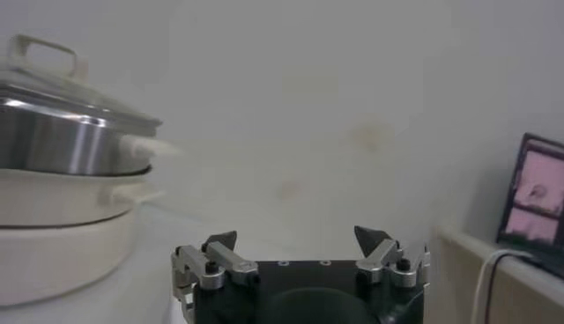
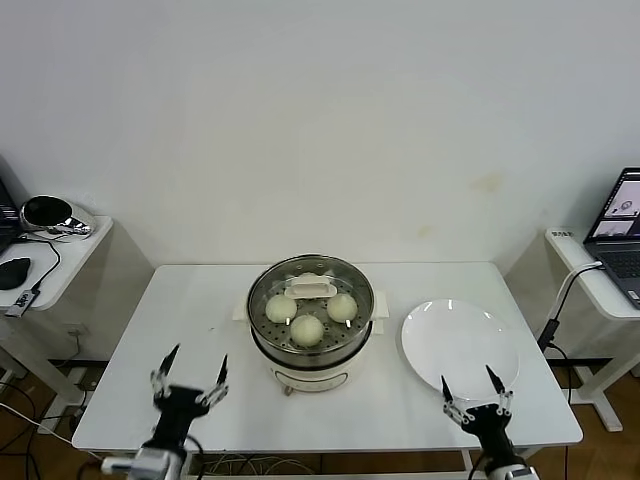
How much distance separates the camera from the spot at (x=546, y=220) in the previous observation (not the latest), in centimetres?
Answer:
62.1
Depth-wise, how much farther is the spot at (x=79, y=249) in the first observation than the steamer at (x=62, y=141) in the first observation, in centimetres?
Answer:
4.9
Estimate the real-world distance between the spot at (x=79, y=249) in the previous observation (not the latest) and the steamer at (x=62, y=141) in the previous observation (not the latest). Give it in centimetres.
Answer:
13.1
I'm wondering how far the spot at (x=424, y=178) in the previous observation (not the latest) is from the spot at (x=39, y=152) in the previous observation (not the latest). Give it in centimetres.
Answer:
72.9
